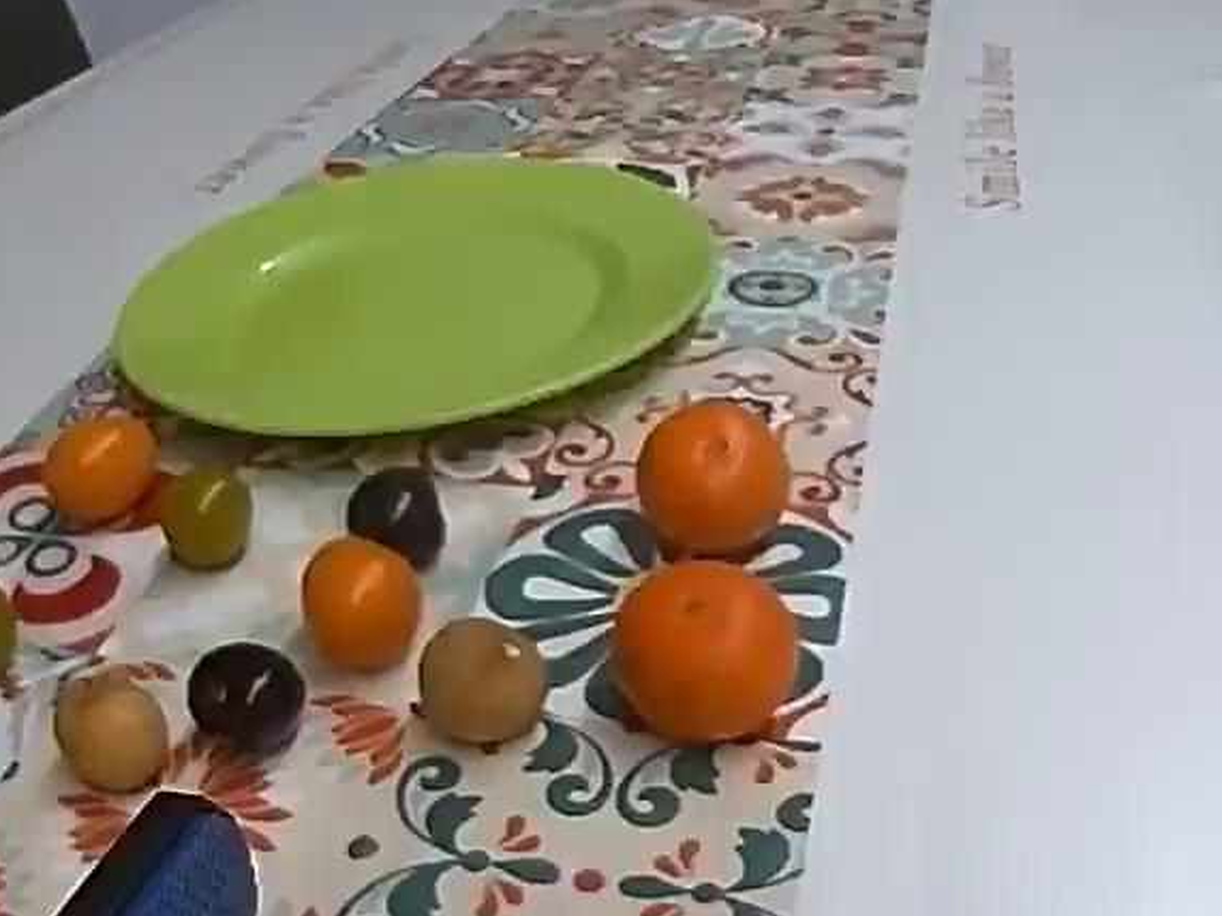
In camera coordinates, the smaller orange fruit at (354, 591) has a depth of 30 centimeters.
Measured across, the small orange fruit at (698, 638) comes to 4 centimeters.
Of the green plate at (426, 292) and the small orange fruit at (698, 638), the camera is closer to the small orange fruit.
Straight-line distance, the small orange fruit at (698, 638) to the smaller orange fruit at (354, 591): 9 centimeters.
